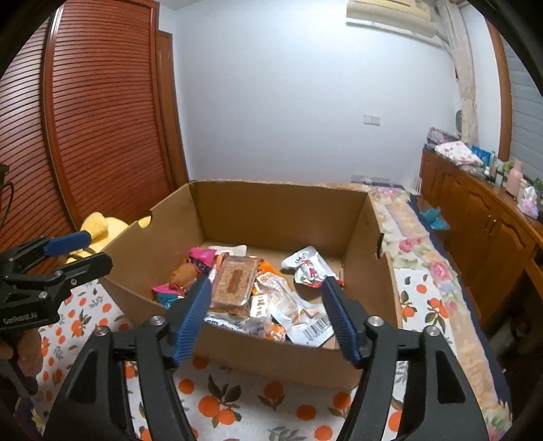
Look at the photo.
- Is the gap between the camera and the point at (362, 273) smaller than 4 inches?
- No.
- What is the distance between the camera and the point at (244, 271) in inches?
- Approximately 11.0 inches.
- What is the depth value of the point at (373, 169) in inches?
- Around 71.8 inches.
- Tell me which of the point at (313, 252) and the point at (178, 116) is more distant from the lens.
- The point at (178, 116), I'd say.
